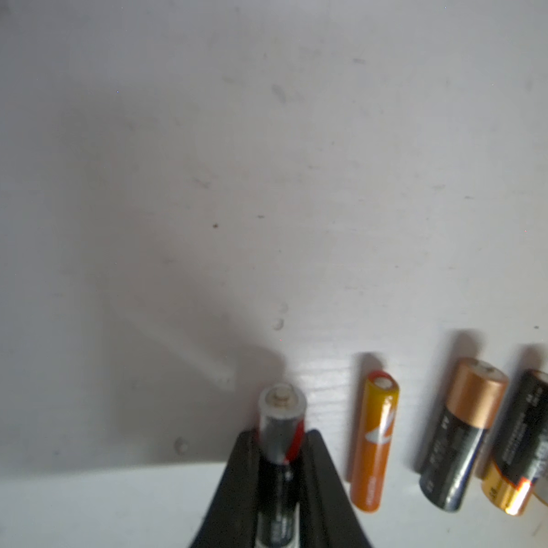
The real width of the orange battery at [381, 387] is roughly 0.011m.
Physically, the orange battery at [381, 387] is about 0.046m in length.
Seen from the camera, the Duracell battery at [478, 385] lies at a depth of 0.097m.
The orange battery at [381, 387] lies at a distance from the Duracell battery at [478, 385] of about 0.032m.
The estimate for the length of the Duracell battery at [478, 385] is 0.051m.
